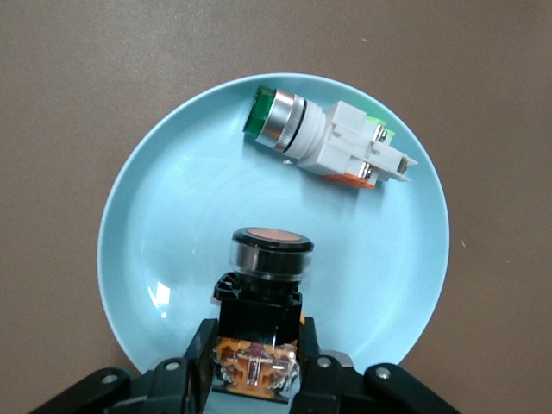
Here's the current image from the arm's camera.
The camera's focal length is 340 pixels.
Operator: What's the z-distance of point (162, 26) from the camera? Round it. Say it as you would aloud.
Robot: sixteen centimetres
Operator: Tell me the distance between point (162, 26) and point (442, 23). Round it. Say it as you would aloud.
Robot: sixteen centimetres
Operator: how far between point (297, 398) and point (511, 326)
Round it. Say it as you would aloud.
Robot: twenty-two centimetres
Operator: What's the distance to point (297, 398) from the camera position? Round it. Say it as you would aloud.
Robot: nine centimetres
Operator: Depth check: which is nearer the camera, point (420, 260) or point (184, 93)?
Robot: point (184, 93)
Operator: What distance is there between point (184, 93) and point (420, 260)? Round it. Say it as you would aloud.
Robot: sixteen centimetres
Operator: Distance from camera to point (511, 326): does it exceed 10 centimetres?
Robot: yes
